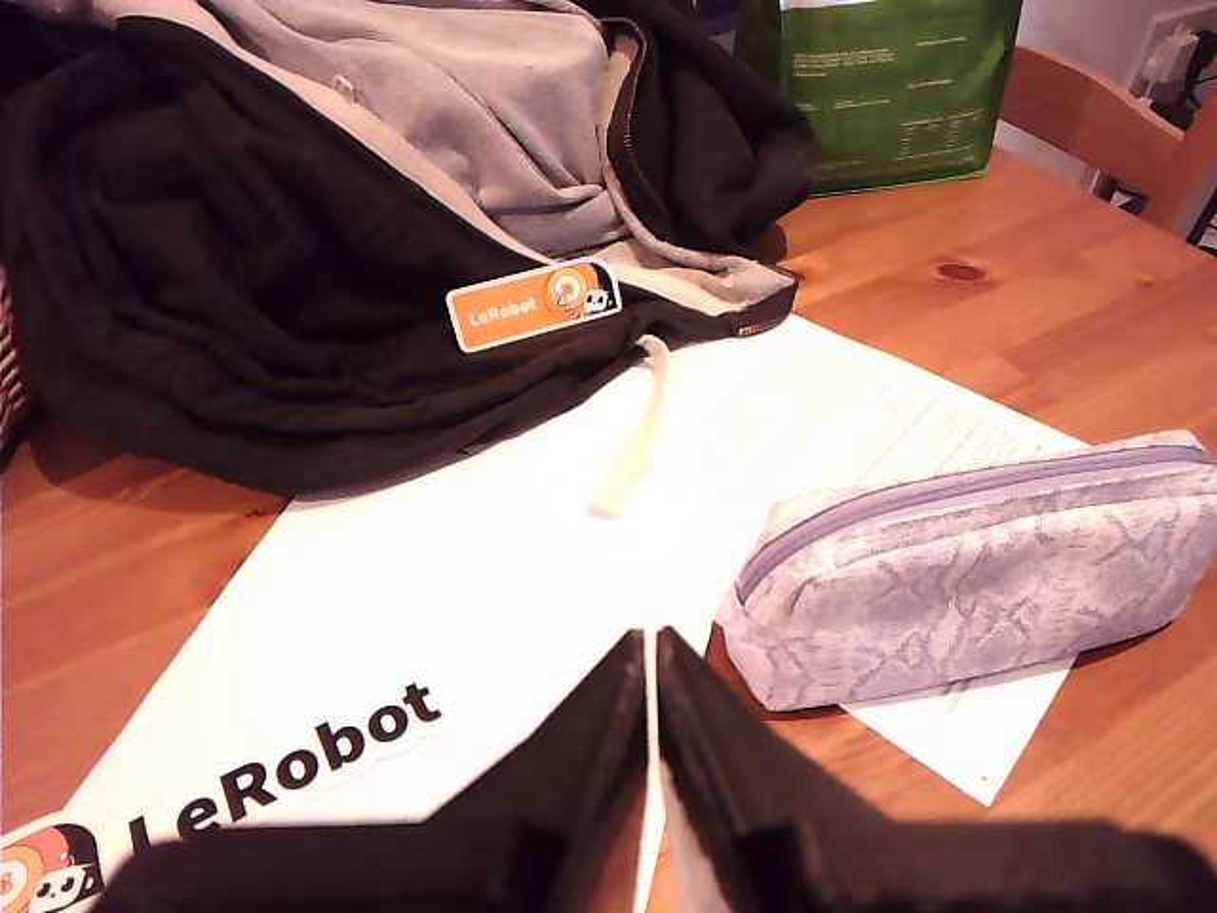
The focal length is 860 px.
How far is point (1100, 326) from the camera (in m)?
0.506
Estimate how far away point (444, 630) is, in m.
0.353
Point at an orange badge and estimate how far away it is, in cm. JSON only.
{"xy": [535, 307], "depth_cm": 49.6}
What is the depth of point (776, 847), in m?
0.062
